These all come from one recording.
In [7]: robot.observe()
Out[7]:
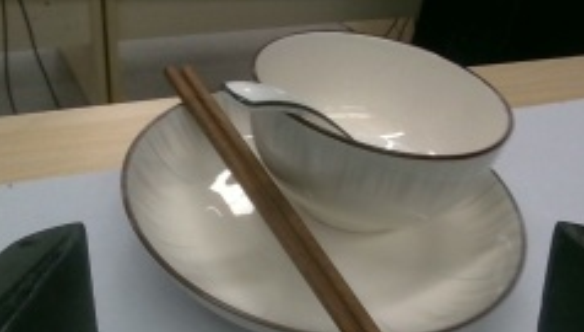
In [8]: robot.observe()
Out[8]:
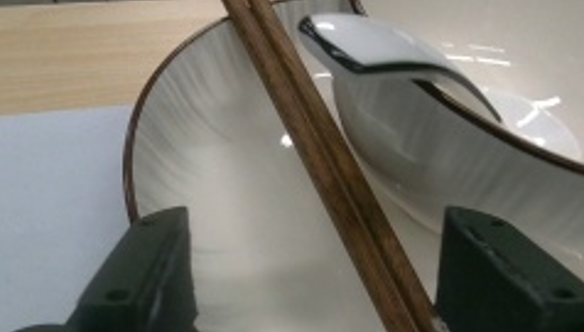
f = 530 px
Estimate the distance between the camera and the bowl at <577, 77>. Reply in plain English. The depth is 7.1 inches.
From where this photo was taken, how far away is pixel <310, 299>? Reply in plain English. 5.9 inches from the camera.
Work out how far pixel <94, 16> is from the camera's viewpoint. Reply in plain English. It's about 10.5 inches away.
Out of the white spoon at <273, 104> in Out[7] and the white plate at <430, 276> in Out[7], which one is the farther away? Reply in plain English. I'd go with the white plate.
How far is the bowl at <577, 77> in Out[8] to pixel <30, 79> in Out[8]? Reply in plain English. They're about 8.4 inches apart.
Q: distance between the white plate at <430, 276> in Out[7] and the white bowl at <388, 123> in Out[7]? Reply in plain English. 3.2 inches or so.
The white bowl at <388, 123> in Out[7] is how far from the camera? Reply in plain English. 10.9 inches or so.
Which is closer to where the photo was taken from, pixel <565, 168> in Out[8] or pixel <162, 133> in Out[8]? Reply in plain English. Going with pixel <565, 168> in Out[8].
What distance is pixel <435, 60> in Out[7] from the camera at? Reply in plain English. Pixel <435, 60> in Out[7] sits about 11.1 inches away.
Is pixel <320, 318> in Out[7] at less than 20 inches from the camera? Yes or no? Yes
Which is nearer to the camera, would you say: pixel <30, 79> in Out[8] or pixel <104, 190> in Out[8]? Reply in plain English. Pixel <104, 190> in Out[8] is nearer the lens.
